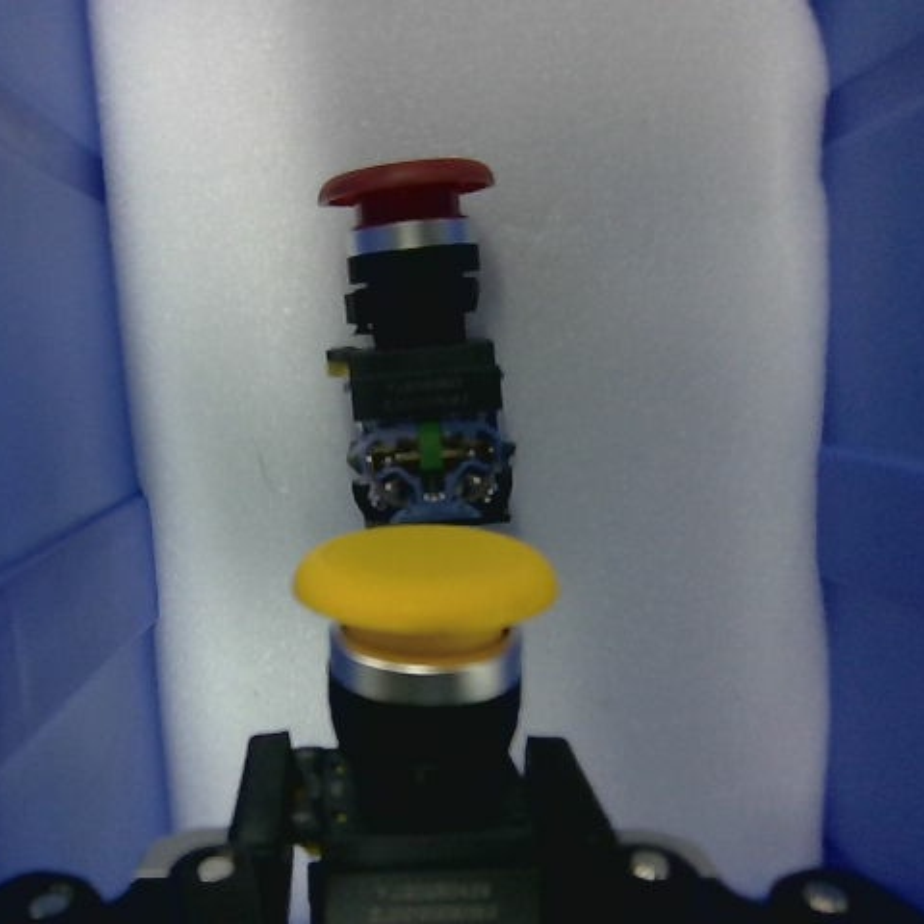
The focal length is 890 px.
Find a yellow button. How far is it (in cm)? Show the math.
Location: (387, 578)
Edges: (295, 580), (555, 580)
Size in pixels = 555 - 295 = 260 px
Actual size: about 4.2 cm
Depth = focal length * actual size / size in pixels = 890 * 4.2 / 260 = 14.4 cm
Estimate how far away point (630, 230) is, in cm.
21.7
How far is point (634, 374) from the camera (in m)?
0.22
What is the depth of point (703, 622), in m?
0.23
